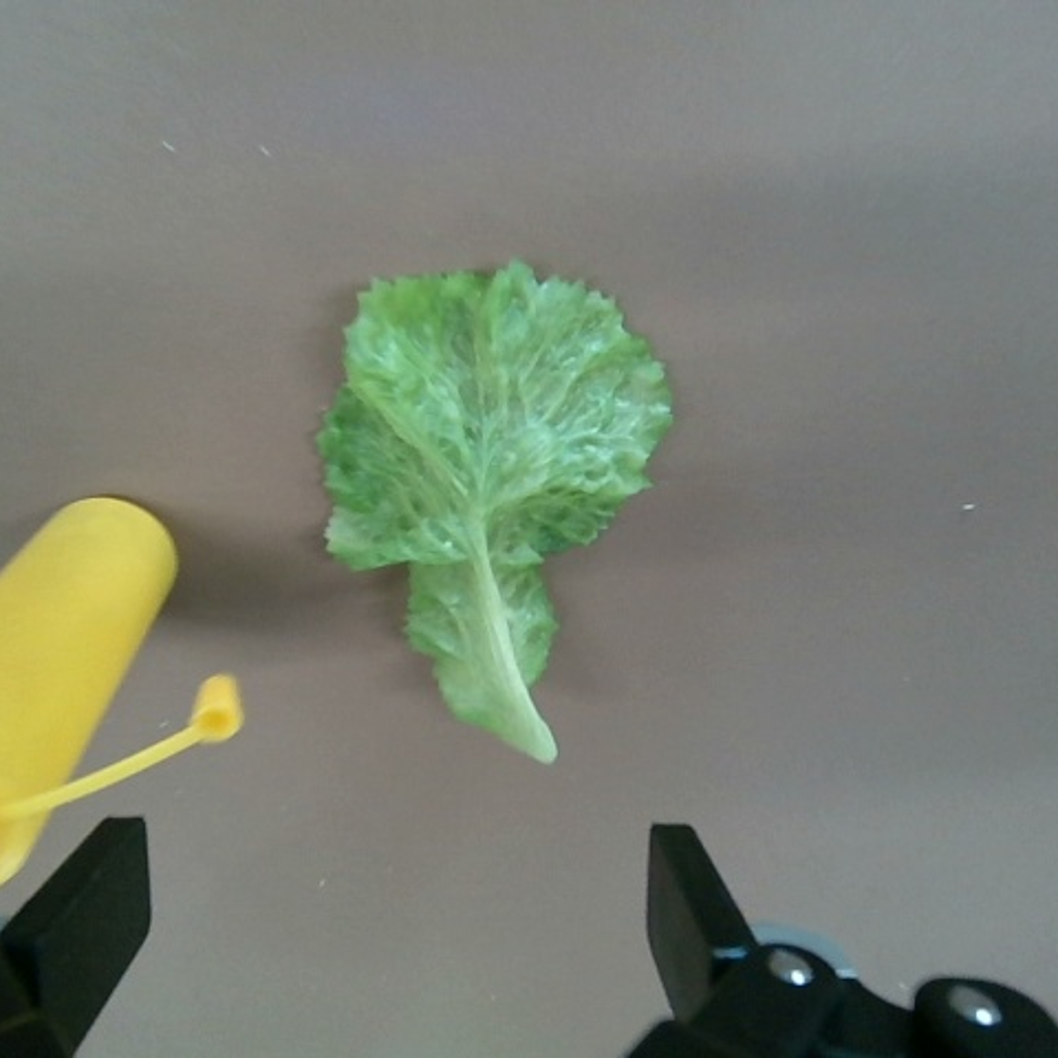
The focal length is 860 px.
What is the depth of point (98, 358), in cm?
28.0
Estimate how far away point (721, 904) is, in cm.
11.9
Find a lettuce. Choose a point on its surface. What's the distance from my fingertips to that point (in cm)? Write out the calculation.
Where the fingertips would meet: at (405, 843), depth ≈ 16.4 cm
Lettuce: at (497, 419), depth ≈ 27.7 cm
Ahead = object depth − fingertip depth = 27.7 − 16.4 = 11.3 cm
Right of the fingertips ≈ 2.2 cm
Down from the fingertips ≈ -9.6 cm
Total distance = √(ahead² + right² + down²) = √(11.3² + 2.2² + (-9.6)²) = 15.0 cm
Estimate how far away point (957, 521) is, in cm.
31.9
